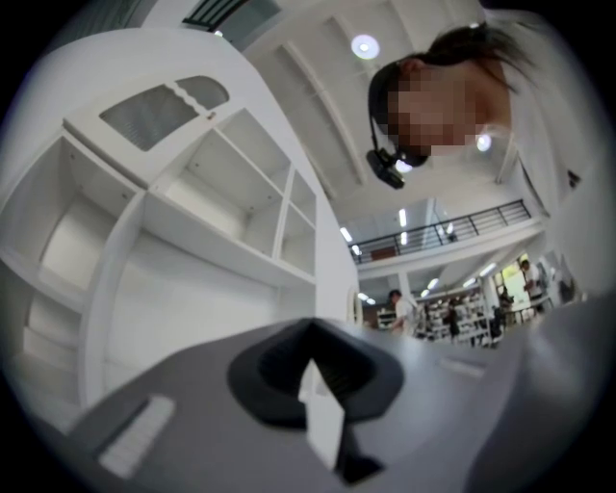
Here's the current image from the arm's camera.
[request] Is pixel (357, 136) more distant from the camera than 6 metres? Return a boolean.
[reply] false
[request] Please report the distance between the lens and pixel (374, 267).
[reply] 4.312 metres
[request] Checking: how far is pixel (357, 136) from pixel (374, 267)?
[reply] 4.449 metres
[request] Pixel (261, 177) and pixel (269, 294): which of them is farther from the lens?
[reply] pixel (269, 294)
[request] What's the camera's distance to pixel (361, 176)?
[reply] 5.397 metres
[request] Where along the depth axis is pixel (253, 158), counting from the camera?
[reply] 0.725 metres
